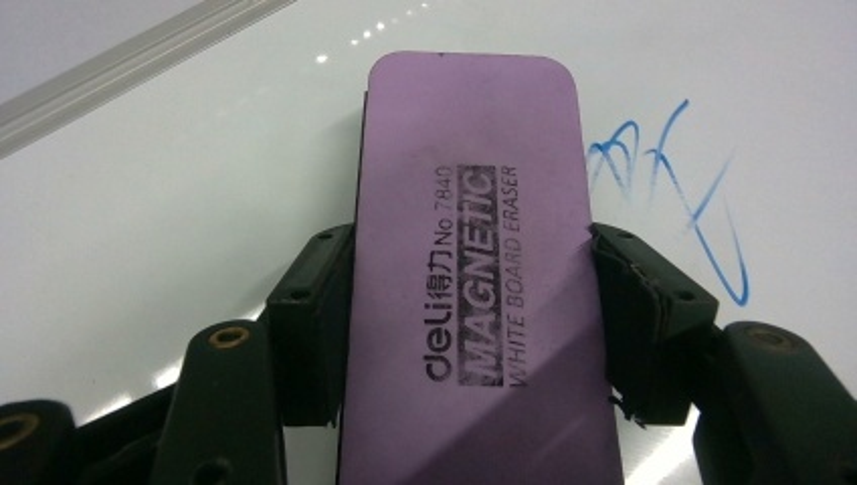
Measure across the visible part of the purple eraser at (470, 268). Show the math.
Physical size: about 4.5 cm
Edge pixels: (356, 268), (593, 268)
Size in the image = 593 - 356 = 237 px
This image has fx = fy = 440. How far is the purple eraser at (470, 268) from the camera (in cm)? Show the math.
Depth = focal length * physical size / size in the image = 440 * 4.5 / 237 = 8.4 cm
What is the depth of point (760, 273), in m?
0.120
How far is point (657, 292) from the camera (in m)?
0.066
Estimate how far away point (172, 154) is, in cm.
13.2
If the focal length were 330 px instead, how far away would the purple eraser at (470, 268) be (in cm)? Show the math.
Depth = focal length * physical size / size in the image = 330 * 4.5 / 237 = 6.3 cm
